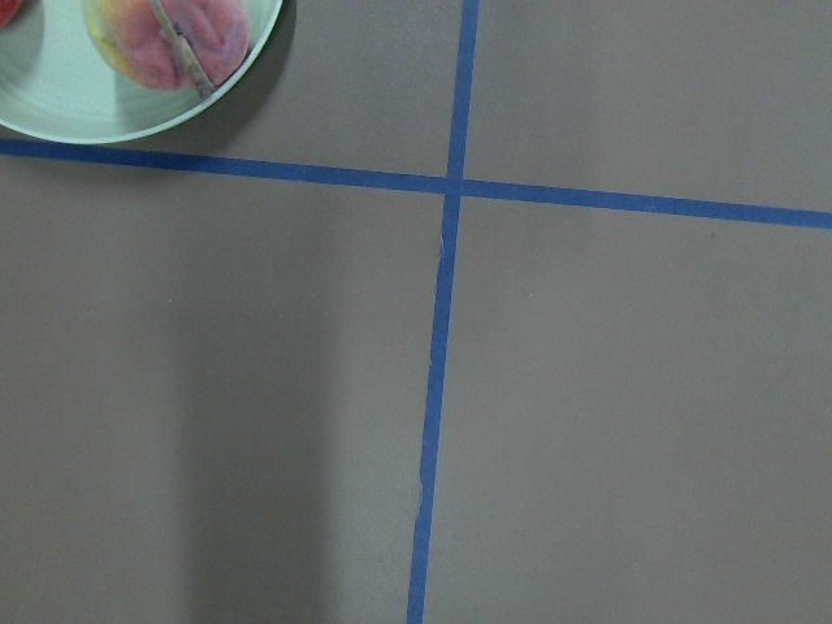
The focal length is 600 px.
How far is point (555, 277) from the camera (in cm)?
38.1
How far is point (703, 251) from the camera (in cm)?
38.3
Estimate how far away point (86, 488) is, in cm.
37.5
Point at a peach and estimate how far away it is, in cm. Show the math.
Location: (174, 44)
Endpoints: (95, 46), (247, 46)
Size in pixels = 247 − 95 = 152 px
True size ≈ 7.8 cm
Depth = focal length × true size ÷ size in pixels = 600 × 7.8 ÷ 152 = 30.8 cm
